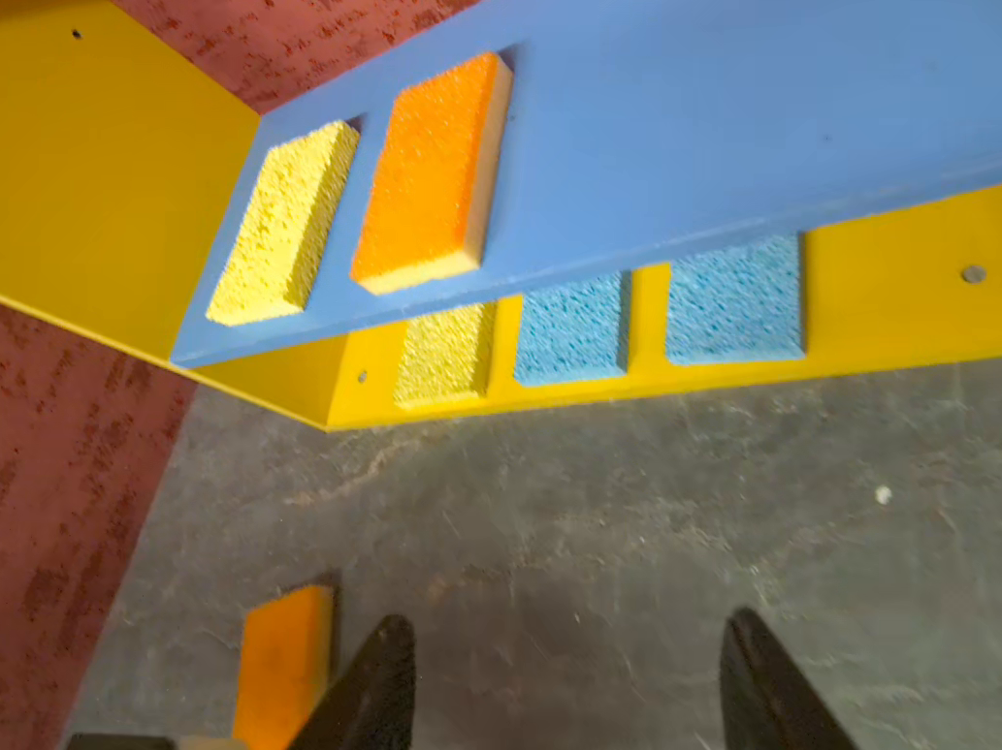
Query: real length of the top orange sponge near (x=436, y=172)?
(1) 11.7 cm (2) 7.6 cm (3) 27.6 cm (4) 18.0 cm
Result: (1)
